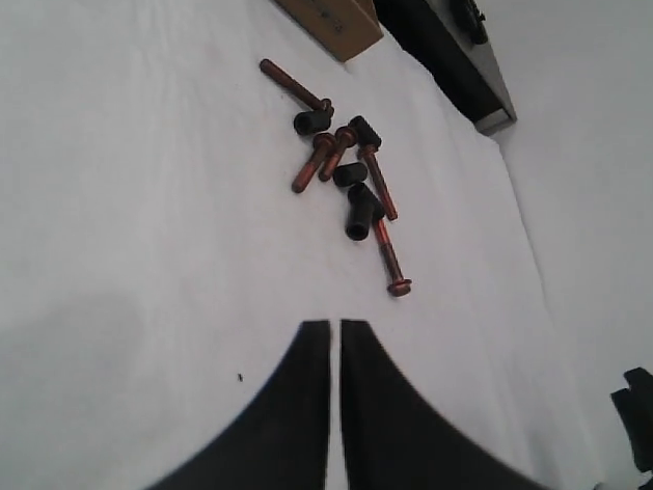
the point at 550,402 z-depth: 65.7 cm
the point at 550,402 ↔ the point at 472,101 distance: 51.3 cm
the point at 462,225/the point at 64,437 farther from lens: The point at 462,225
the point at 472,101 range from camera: 89.9 cm
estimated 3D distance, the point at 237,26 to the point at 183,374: 25.8 cm
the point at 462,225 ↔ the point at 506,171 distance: 38.2 cm
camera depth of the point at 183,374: 22.3 cm
